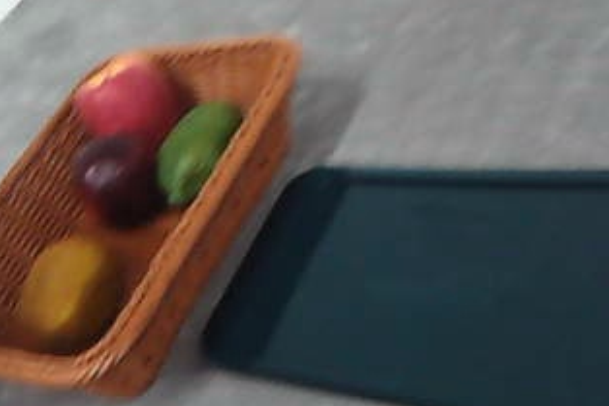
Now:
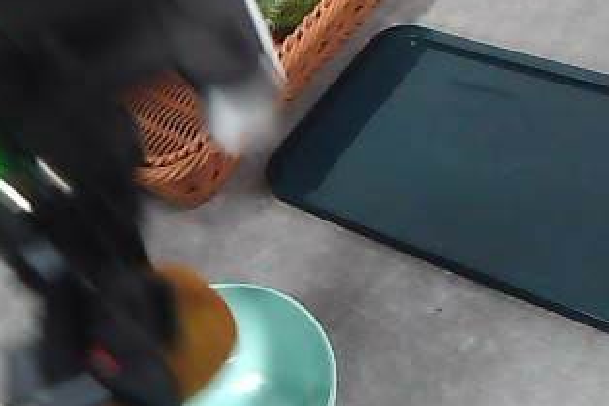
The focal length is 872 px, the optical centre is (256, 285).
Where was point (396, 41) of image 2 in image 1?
[312, 185]
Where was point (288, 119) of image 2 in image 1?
[216, 286]
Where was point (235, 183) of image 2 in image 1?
[173, 364]
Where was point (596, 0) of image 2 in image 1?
[497, 101]
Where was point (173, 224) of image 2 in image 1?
out of view
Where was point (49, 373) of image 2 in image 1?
moved
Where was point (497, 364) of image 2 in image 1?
out of view
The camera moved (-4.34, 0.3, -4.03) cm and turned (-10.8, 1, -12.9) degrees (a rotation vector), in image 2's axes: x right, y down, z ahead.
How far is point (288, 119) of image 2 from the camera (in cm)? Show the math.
Same point in image 1: (216, 286)
Lens distortion: small
With the camera's turn undone = (216, 286) rotated by (10.8, -1, 12.9) degrees = (219, 110)
Shift in x = 219 - 288 = -69 px
Pixels from centre = 219 - 256 = -37 px
Depth = (focal length * move right - pixels from centre * move ahead) / shift = (872 * (-4.34) - (-37) * (-4.03)) / (-69) = (-3784.48 - 149.11) / (-69) = -3933.59 / (-69) = 57.0 cm
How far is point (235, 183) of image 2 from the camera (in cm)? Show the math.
Same point in image 1: (173, 364)
Lens distortion: small
With the camera's turn undone = (173, 364) rotated by (10.8, -1, 12.9) degrees = (160, 178)
Shift in x = 160 - 235 = -75 px
Pixels from centre = 160 - 256 = -96 px
Depth = (focal length * move right - pixels from centre * move ahead) / shift = (872 * (-4.34) - (-96) * (-4.03)) / (-75) = (-3784.48 - 386.88) / (-75) = -4171.36 / (-75) = 55.6 cm
